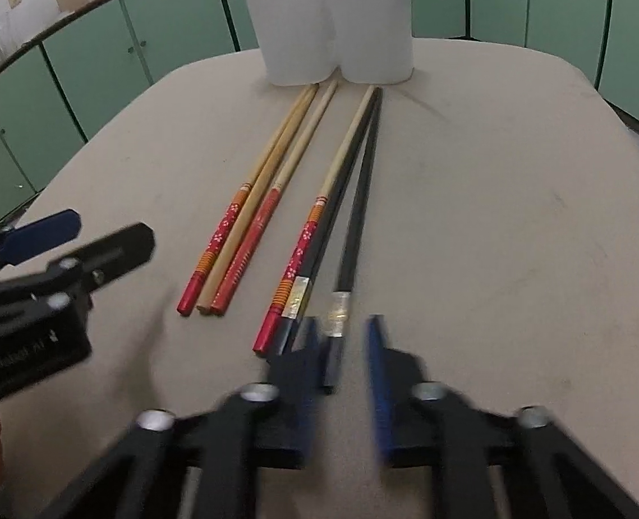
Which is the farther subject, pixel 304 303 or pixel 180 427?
pixel 304 303

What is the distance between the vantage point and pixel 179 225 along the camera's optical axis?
19.4cm

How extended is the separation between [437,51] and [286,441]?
388mm

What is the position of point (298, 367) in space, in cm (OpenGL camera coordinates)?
(-0.6, -3.1, -9.4)

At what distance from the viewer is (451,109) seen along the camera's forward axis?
0.225m

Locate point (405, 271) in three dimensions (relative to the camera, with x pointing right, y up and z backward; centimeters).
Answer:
(3.7, -0.5, -14.3)

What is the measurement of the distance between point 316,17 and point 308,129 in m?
0.112

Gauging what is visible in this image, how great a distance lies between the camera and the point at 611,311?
106 millimetres

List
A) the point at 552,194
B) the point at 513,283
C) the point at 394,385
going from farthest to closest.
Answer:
the point at 552,194 → the point at 513,283 → the point at 394,385

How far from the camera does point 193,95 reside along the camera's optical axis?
1.139ft

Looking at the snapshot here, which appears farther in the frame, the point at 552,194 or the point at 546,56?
the point at 546,56

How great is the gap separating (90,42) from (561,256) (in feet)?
5.649

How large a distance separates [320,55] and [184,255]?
21.6cm

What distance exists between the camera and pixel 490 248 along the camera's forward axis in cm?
14.1

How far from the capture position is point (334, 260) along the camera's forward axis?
155mm

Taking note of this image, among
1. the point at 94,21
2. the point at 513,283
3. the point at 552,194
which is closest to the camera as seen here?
the point at 513,283

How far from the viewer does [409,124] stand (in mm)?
219

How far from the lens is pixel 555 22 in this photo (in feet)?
3.326

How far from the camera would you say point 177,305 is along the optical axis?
155 mm

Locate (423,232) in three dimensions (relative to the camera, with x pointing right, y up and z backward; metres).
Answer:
(0.048, 0.013, -0.155)

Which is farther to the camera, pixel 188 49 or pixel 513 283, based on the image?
pixel 188 49

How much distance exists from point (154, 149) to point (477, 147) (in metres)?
0.263

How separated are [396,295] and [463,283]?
1.12 inches
